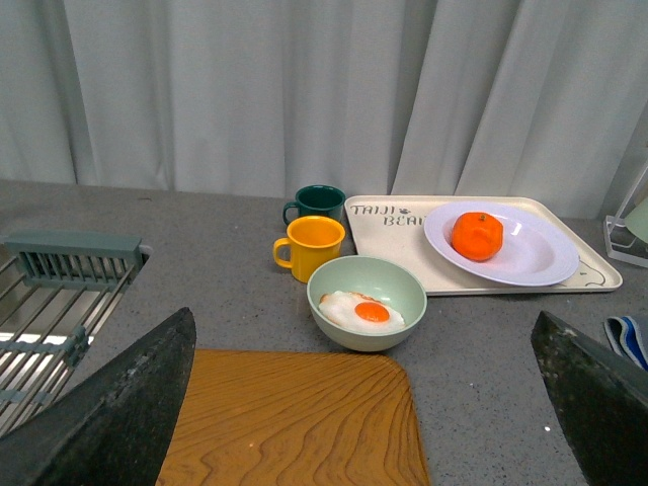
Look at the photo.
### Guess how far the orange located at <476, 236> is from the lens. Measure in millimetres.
583

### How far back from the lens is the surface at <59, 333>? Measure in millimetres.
531

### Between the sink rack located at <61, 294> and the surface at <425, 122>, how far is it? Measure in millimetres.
631

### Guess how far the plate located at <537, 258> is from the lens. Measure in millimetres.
628

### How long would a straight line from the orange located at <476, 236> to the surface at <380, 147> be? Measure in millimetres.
231

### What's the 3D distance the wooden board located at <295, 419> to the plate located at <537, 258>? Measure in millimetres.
466

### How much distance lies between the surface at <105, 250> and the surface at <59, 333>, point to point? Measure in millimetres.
129

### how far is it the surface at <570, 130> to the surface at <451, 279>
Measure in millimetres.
352

